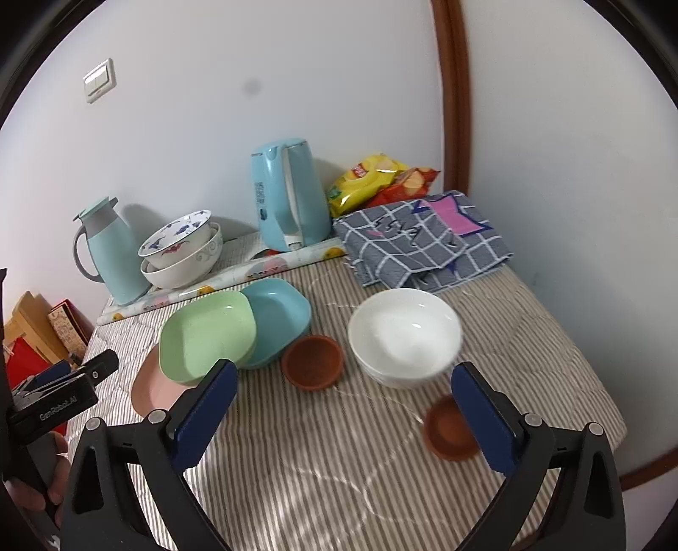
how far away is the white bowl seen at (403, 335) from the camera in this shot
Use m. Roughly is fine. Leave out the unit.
0.31

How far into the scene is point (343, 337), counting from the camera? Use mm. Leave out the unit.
343

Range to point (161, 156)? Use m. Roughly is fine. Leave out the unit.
0.42

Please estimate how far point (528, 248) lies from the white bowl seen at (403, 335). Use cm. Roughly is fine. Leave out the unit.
39

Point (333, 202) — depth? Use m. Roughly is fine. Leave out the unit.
0.51

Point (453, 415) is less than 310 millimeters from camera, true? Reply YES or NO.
YES

